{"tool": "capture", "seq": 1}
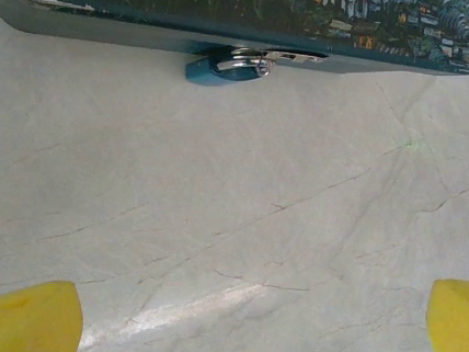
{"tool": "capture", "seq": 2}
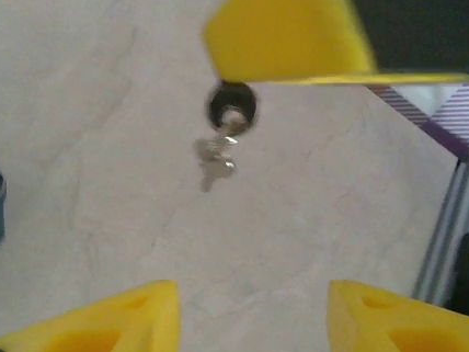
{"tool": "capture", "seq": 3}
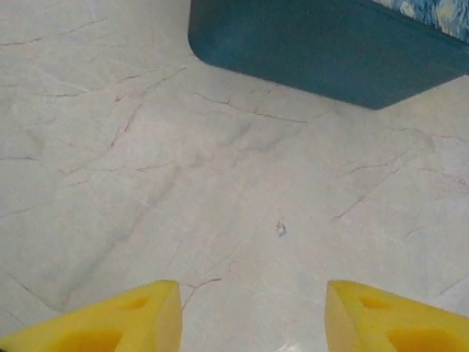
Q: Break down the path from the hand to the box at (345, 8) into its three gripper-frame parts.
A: 1 inch right, 2 inches up, 3 inches forward.
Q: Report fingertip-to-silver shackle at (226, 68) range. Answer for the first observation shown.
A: Approx. 4 inches.
